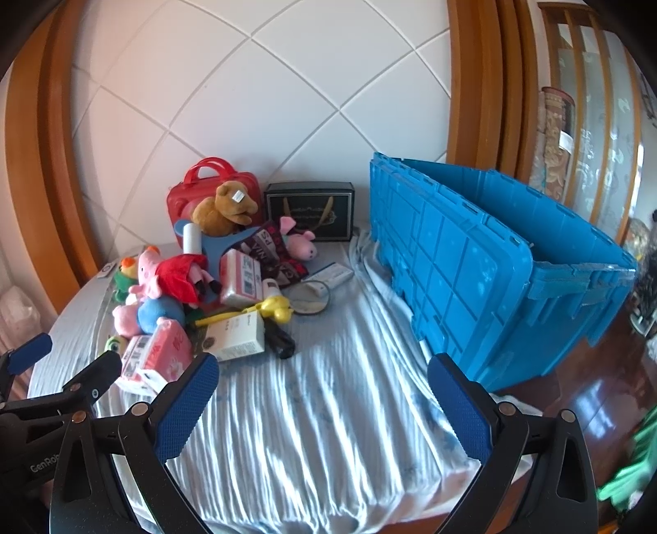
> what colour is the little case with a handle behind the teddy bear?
it's red.
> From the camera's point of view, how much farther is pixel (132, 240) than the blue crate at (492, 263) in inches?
22.2 inches.
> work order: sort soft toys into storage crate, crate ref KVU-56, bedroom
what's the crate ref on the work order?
KVU-56
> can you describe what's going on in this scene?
a jumble of soft toys, small boxes and other odds and ends is heaped on a shiny, pale fabric, with a big blue crate tipped at an angle beside it. behind them is a white padded panel with a diamond pattern and curved wooden trim. two dark gripper jaws with blue pads reach in from the bottom of the picture.
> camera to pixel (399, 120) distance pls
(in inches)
The depth is 28.0 inches.
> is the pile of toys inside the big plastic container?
no, the toys are piled outside it, on the shiny fabric.
